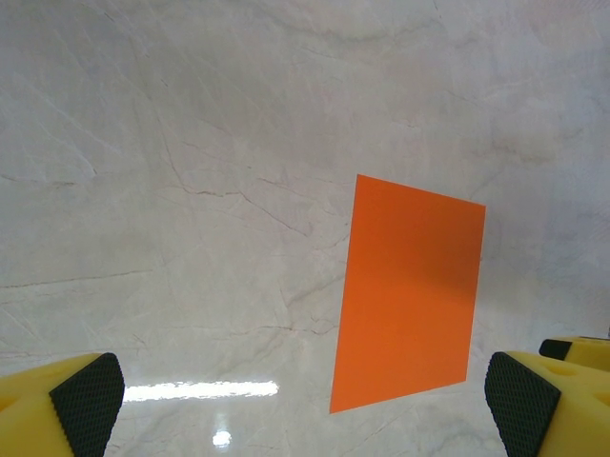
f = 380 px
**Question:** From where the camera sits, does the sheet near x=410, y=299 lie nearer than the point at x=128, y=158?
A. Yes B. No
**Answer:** B.

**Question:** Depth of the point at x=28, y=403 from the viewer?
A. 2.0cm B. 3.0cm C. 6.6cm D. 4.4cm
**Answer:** C.

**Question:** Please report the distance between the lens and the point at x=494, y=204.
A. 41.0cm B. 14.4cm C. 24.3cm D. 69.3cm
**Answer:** A.

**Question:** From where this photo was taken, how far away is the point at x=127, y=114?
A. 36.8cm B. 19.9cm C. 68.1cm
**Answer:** B.

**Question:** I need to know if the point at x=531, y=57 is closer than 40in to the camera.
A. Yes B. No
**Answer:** A.

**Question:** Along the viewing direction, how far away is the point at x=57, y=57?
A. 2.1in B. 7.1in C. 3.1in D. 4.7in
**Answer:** B.

